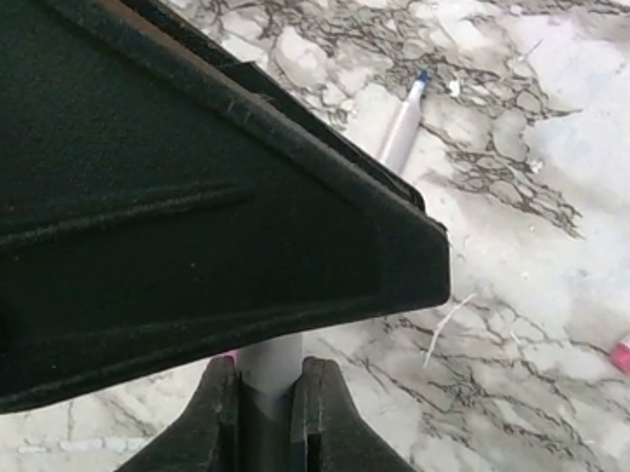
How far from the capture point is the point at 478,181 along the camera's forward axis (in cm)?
31.9

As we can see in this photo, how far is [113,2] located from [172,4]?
13.12 inches

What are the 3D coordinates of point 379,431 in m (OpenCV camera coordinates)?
(0.029, 0.088, 0.303)

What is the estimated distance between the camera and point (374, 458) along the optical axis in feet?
0.286

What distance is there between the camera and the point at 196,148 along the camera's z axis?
0.325ft

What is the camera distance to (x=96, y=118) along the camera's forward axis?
3.77 inches

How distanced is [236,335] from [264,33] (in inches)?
11.73

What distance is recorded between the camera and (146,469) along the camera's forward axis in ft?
0.275

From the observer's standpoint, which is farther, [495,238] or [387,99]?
[387,99]

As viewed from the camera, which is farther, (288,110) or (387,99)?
(387,99)

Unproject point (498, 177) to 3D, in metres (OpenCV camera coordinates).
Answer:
(0.084, -0.026, 0.316)

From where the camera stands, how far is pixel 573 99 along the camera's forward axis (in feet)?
1.034

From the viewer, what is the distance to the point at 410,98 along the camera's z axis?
33.2 cm

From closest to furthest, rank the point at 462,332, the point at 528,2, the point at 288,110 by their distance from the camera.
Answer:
1. the point at 288,110
2. the point at 462,332
3. the point at 528,2

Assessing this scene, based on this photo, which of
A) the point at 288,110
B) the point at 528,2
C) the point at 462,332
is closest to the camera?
the point at 288,110

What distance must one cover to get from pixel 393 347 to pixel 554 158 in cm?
11.2

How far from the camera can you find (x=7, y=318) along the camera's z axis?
0.336 feet

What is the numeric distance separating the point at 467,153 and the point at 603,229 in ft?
0.229

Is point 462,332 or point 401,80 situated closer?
point 462,332

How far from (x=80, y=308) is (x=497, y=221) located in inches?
9.44

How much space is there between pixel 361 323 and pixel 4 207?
23.5cm

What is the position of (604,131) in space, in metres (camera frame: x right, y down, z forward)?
(0.129, -0.046, 0.307)

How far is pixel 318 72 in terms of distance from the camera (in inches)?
14.17
